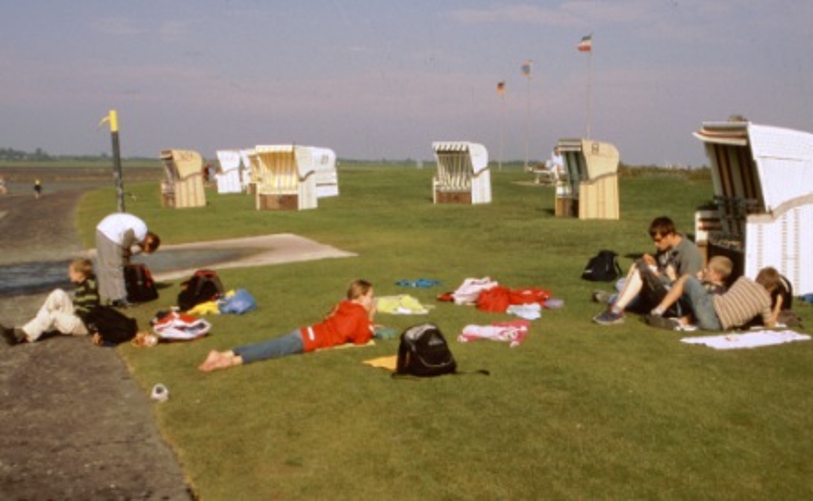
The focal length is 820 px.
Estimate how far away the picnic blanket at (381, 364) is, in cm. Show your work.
Edges: (362, 363), (396, 363)
Actual size ≈ 35.4 cm
Size in pixels = 396 - 362 = 34 px
Distance from the camera = focal length × actual size / size in pixels = 820 × 35.4 / 34 = 853.8 cm
